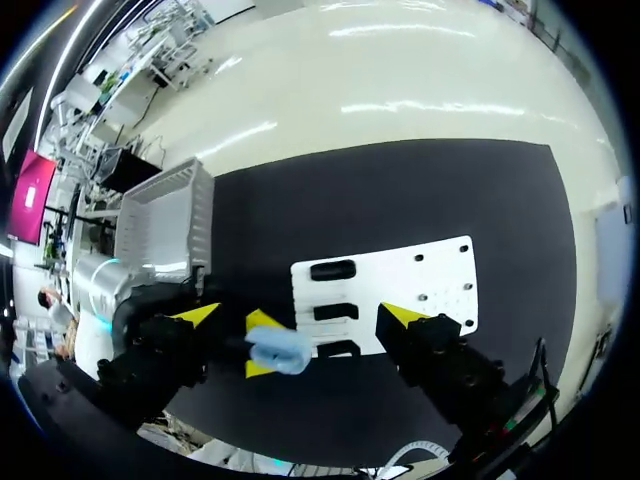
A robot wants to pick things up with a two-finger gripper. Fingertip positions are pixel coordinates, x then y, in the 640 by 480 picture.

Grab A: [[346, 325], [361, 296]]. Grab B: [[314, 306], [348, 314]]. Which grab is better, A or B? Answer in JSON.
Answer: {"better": "A", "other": "finger_hits_object"}

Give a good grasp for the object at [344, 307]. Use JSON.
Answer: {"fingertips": [[336, 296], [338, 323]]}

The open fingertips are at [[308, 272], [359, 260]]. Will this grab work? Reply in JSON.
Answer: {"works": true}

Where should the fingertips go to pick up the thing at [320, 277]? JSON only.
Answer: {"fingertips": [[333, 255], [335, 286]]}

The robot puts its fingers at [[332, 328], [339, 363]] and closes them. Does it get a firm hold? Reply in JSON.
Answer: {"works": true}

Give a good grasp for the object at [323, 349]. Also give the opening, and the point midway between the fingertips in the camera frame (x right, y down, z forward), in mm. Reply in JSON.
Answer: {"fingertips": [[339, 334], [341, 357]], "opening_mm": 39, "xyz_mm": [48, 170, 283]}

